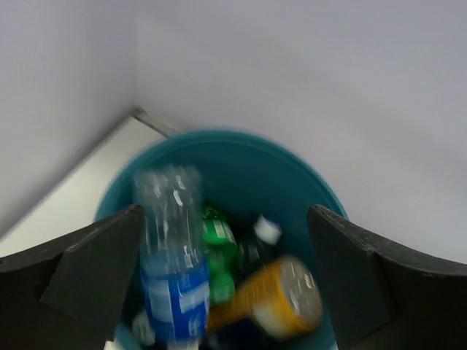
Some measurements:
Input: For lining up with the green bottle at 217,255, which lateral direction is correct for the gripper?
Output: left
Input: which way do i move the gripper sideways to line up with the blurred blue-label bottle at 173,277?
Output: left
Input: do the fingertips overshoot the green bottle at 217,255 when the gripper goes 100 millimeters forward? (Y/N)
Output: Y
